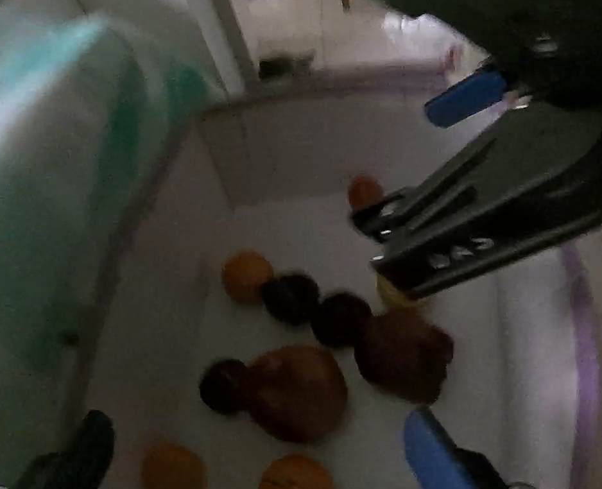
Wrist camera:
need distance the spot at pixel 505,46 to the spot at pixel 166,307
In inches, please. Use a full sentence.

The actual distance between the spot at pixel 505,46 and the spot at pixel 166,307 is close to 10.3 inches.

Report the depth value at the spot at pixel 177,308. In inches, please. Use a full sentence.

By my estimate, the spot at pixel 177,308 is 11.2 inches from the camera.

How much further from the camera does the spot at pixel 187,329 appear to be than the spot at pixel 319,458 (inches)? Use a full sentence.

Subtracting the depth of the spot at pixel 319,458 from that of the spot at pixel 187,329 gives 2.4 inches.

Between the spot at pixel 166,307 and the spot at pixel 572,330, which is at greater depth? Use a full sentence.

Of the spot at pixel 166,307 and the spot at pixel 572,330, the one with the larger depth is the spot at pixel 166,307.

Can you estimate how far the spot at pixel 187,329 is from the spot at pixel 237,177 (inches)? Use a full sentence.

The estimated distance from the spot at pixel 187,329 to the spot at pixel 237,177 is 5.9 inches.

If I'm looking through this camera, how far away is the spot at pixel 505,46 (inches)? Use a full sentence.

The spot at pixel 505,46 sits 3.1 inches from the camera.

